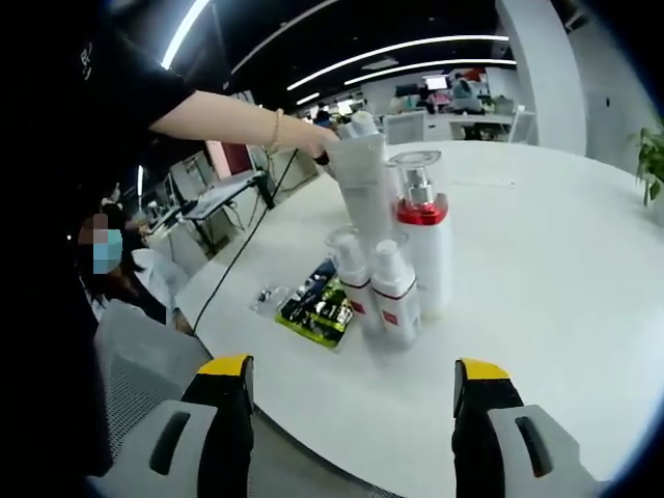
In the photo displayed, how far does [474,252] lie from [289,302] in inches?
10.98

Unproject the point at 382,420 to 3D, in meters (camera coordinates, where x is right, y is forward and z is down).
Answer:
(0.032, 0.152, 0.142)

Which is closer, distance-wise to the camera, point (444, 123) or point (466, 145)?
point (466, 145)

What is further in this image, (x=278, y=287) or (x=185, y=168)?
(x=185, y=168)

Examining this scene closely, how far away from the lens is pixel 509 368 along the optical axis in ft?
0.470

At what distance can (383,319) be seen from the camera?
0.633 feet

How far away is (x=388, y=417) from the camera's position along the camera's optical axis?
15.3 cm

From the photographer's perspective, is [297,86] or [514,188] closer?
[514,188]

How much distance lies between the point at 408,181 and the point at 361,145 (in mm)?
45

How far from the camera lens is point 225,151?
677mm

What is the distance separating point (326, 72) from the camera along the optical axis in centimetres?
358.8

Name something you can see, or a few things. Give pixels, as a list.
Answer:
- table (540,259)

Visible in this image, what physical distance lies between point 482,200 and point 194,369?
587mm

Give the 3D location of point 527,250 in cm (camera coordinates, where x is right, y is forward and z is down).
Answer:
(26.7, 24.1, -1.2)

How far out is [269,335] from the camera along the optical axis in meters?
0.272

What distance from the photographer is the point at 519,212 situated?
0.314m

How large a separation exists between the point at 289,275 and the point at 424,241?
26.4 centimetres

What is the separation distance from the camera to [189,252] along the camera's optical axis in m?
1.520
